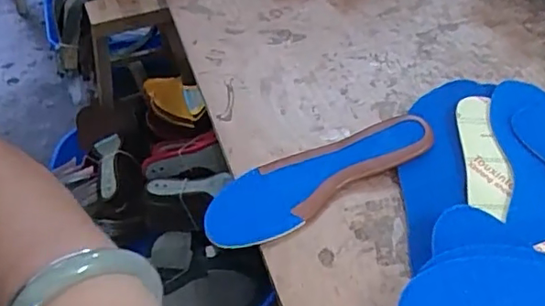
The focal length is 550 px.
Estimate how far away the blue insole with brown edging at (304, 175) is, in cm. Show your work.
Edges: (204, 225), (433, 141)
Real size ≈ 21.3 cm
Size in the image = sqrt((433 - 204)^2 + (225 - 141)^2) = 244 px
Distance from the camera = focal length * real size / size in the image = 550 * 21.3 / 244 = 48.0 cm
